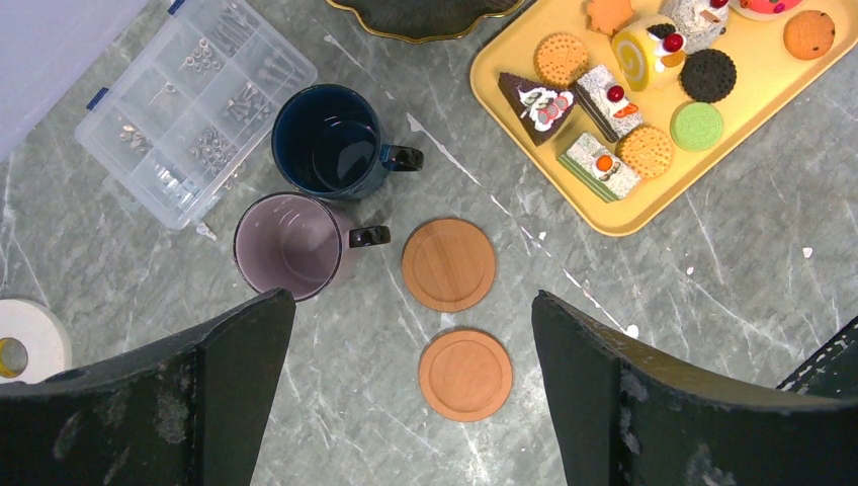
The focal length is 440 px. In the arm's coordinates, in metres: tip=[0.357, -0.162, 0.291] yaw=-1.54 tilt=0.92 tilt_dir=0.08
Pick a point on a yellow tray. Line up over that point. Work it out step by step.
Yellow tray: pixel (752, 41)
Spot straight below the gripper: (442, 272)
Offset right in the image ≈ 0.286 m
Offset up in the image ≈ 0.217 m
Image right, in the arm's axes = (cos(yaw), sin(yaw)) = (cos(-1.54), sin(-1.54)) = (0.031, -1.000)
Image up, in the arm's axes = (-sin(yaw), cos(yaw)) = (1.000, 0.031)
Move = offset right × image right + offset up × image up = 0.286 × (0.031, -1.000) + 0.217 × (1.000, 0.031) = (0.226, -0.279) m
Target = tip + move = (0.357, -0.162) + (0.226, -0.279) = (0.583, -0.441) m
Distance to move = √(0.226² + (-0.279)²) = 0.359 m
Already lined up (within 0.02 m)? 0.359 ≥ 0.02, so no
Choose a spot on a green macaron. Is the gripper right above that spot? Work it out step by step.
Green macaron: pixel (698, 122)
Spot straight below the gripper: (442, 272)
Offset right in the image ≈ 0.235 m
Offset up in the image ≈ 0.142 m
Image right, in the arm's axes = (cos(yaw), sin(yaw)) = (cos(-1.54), sin(-1.54)) = (0.031, -1.000)
Image up, in the arm's axes = (-sin(yaw), cos(yaw)) = (1.000, 0.031)
Move = offset right × image right + offset up × image up = 0.235 × (0.031, -1.000) + 0.142 × (1.000, 0.031) = (0.149, -0.231) m
Target = tip + move = (0.357, -0.162) + (0.149, -0.231) = (0.506, -0.393) m
Distance to move = √(0.149² + (-0.231)²) = 0.275 m
Lined up (within 0.02 m)? 0.275 ≥ 0.02, so no
